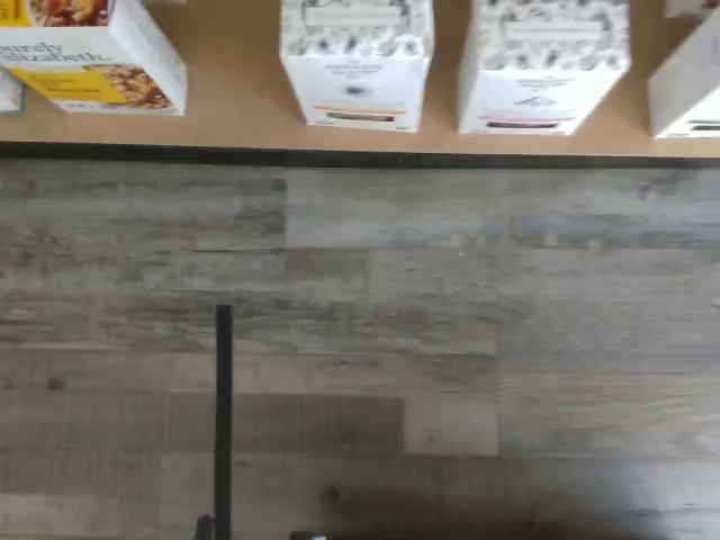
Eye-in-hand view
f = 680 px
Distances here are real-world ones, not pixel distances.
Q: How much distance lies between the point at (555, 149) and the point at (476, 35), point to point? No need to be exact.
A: about 8 inches
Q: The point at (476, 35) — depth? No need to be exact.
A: about 22 inches
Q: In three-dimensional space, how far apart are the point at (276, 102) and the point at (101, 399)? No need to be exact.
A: about 15 inches
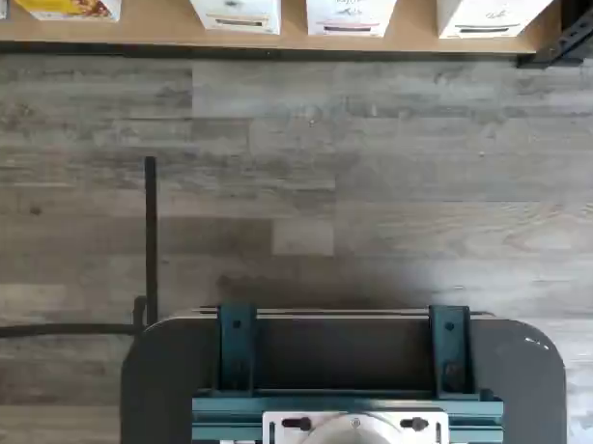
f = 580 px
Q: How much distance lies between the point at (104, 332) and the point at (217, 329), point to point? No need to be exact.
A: about 18 inches
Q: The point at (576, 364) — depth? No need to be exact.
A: about 38 inches
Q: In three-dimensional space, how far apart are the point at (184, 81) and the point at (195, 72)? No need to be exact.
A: about 1 inch
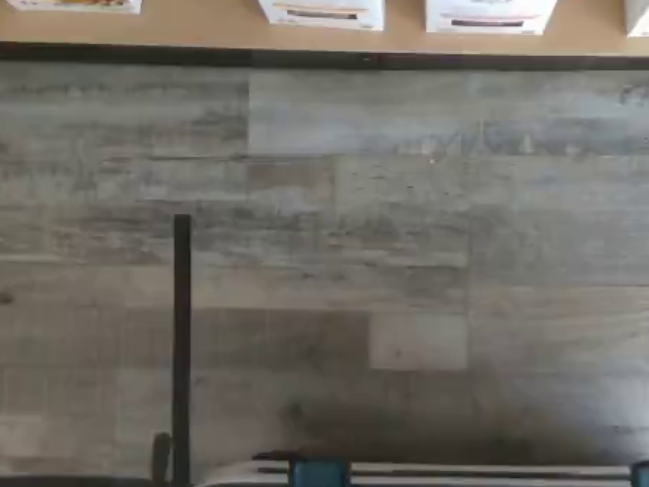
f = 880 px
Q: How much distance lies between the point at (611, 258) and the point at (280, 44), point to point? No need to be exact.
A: about 16 inches
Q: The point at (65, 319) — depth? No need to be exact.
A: about 39 inches
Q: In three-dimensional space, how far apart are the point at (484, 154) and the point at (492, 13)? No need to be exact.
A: about 7 inches
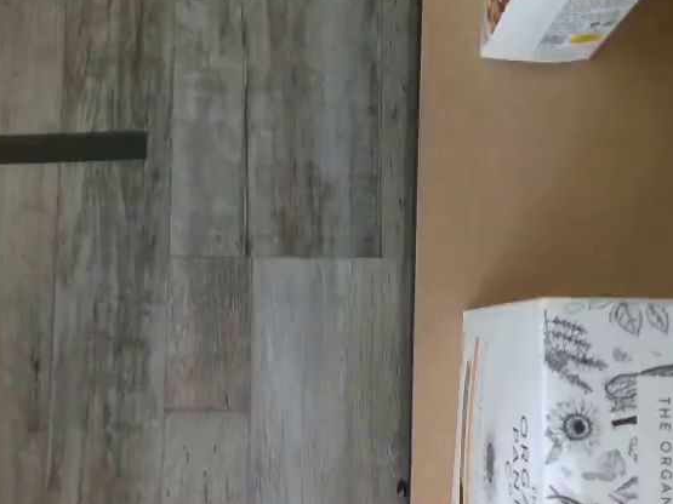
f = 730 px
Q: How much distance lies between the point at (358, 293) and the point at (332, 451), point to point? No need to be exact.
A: about 4 inches
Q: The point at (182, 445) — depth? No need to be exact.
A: about 18 inches
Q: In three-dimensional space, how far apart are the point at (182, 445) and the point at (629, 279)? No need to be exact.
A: about 11 inches
